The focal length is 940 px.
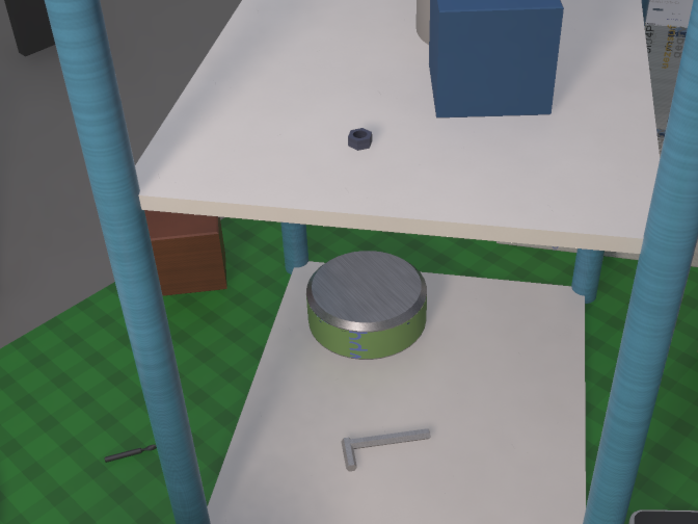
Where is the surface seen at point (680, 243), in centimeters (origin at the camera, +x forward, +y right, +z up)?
(34.2, 12.1, 0.7)

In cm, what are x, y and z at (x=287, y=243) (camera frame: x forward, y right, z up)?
(71.7, -4.7, 1.4)

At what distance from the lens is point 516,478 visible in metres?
0.569

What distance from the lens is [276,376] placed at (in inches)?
25.21

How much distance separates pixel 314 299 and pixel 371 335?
49 millimetres

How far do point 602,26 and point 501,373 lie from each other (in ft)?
0.810

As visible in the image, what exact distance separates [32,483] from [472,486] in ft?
0.896

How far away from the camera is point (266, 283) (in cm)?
72.8

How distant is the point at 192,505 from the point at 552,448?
225 millimetres

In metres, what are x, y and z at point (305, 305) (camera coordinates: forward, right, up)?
(0.696, -0.032, -0.032)

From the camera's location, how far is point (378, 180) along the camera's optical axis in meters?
0.390

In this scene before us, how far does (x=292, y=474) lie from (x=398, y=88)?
0.255 meters

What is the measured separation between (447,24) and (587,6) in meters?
0.149

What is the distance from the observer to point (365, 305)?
2.105 ft

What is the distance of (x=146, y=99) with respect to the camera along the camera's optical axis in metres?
2.593

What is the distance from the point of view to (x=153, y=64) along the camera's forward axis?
274.9 centimetres

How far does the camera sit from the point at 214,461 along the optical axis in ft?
1.953

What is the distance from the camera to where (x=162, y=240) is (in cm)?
68.6
